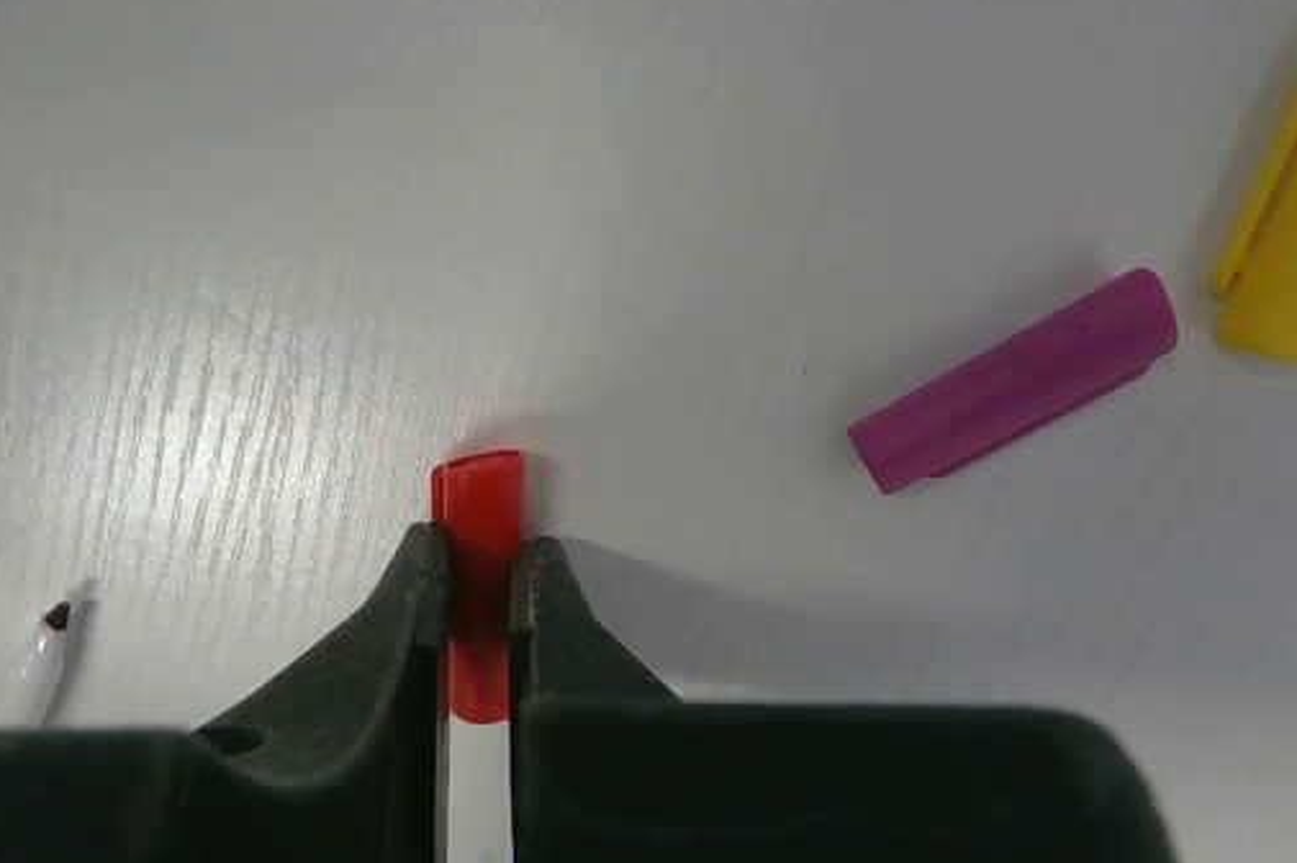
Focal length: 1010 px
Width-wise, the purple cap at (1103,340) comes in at 0.5 inches.
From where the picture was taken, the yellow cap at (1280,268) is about 4.9 inches away.
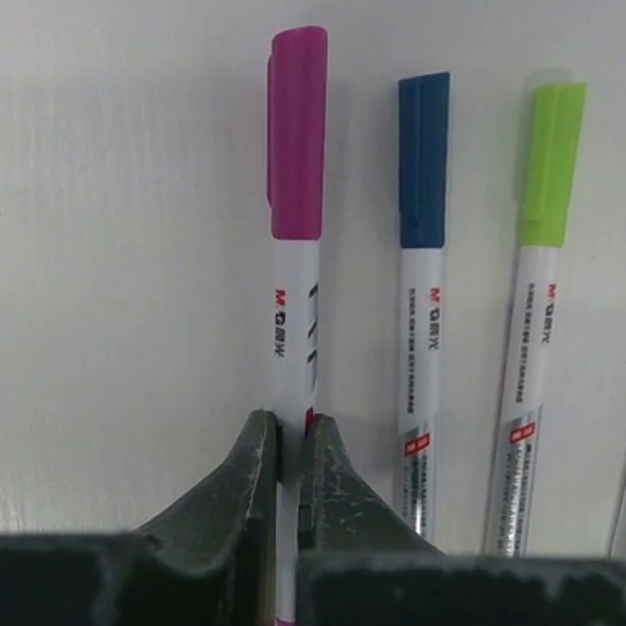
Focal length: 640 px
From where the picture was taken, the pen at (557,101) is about 6.2 inches away.
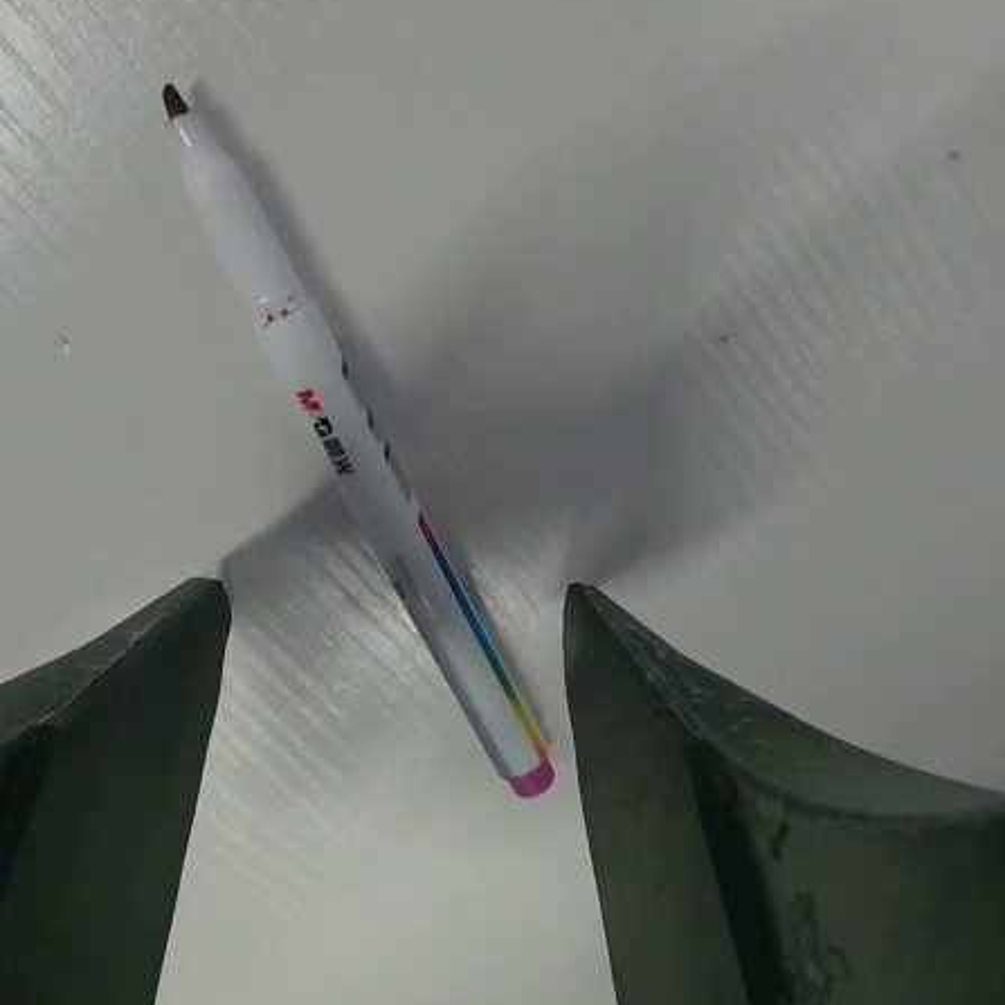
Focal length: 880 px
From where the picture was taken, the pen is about 5.1 inches away.
